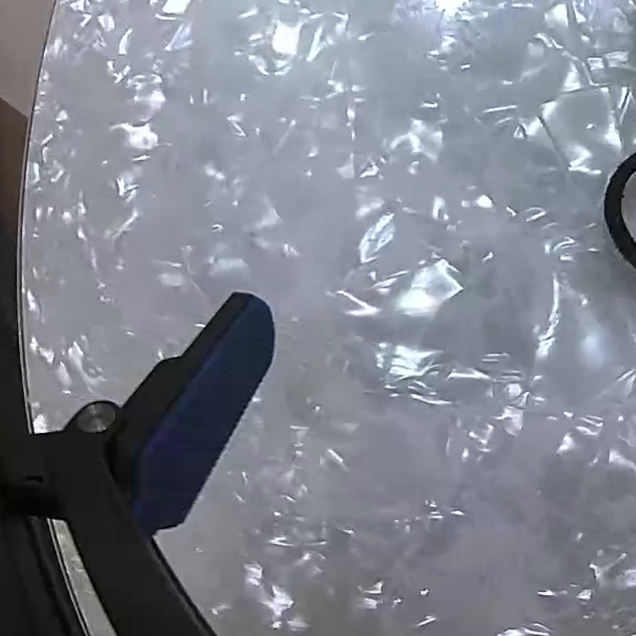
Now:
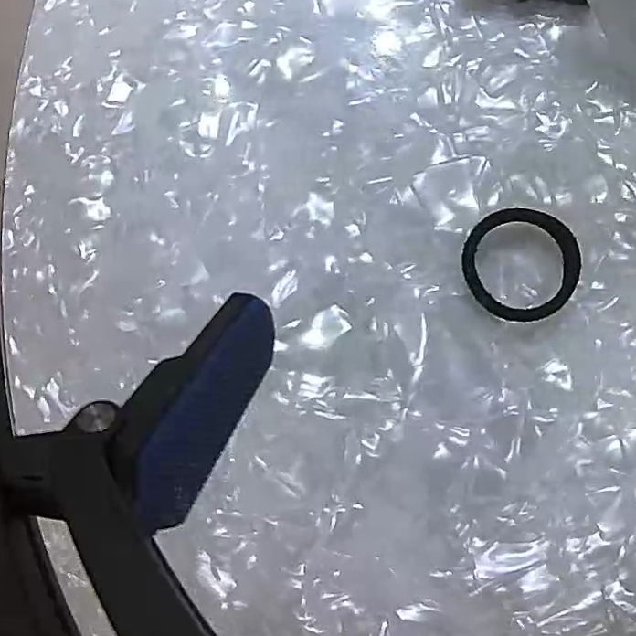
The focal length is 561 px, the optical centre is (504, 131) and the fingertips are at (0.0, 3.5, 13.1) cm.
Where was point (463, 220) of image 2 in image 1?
[603, 160]
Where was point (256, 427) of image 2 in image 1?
[331, 414]
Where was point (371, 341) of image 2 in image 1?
[487, 306]
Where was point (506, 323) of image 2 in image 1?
out of view
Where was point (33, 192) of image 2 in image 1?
[66, 118]
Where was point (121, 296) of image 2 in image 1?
[167, 243]
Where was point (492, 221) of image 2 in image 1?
out of view
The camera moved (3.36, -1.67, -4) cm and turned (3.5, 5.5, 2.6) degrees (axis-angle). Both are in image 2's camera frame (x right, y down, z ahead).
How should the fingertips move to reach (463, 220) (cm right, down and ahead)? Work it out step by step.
Same point in image 1: (603, 160)
Lens distortion: small
Without the rotation = (603, 160) rotated by (-3.5, -5.5, -2.6) degrees = (551, 191)
Shift in x = 551 - 463 = 88 px
Pixels from centre = 551 - 504 = 47 px
Depth = (focal length · move right - pixels from centre · move ahead) / shift = (561 · 3.36 - 47 · (-4)) / 88 = (1884.96 - (-188)) / 88 = 2072.96 / 88 = 23.6 cm
Right of the camera = (x - centre x) · depth / focal length = (463 - 504) · 23.6 / 561 = -1.7 cm
Down from the camera = (y - centre y) · depth / focal length = (220 - 131) · 23.6 / 561 = 3.7 cm
Offset = (right, down, depth) - fingertips = (-1.7, 3.7, 23.6) - (0.0, 3.5, 13.1) = (-1.7, 0.2, 10.5) cm
If I closed now, would that point be between the fingertips? no
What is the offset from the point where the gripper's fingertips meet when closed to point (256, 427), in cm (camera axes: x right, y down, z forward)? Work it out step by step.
Same point in image 1: (331, 414)
Lens distortion: too large to triangulate
Estimated depth ≈ 18.0 cm
Right of the camera ≈ -9.6 cm
Down from the camera ≈ 11.5 cm
Offset = (right, down, depth) - fingertips = (-9.6, 11.5, 18.0) - (0.0, 3.5, 13.1) = (-9.6, 8.0, 4.9) cm
If I closed now, would that point be between the fingertips? no
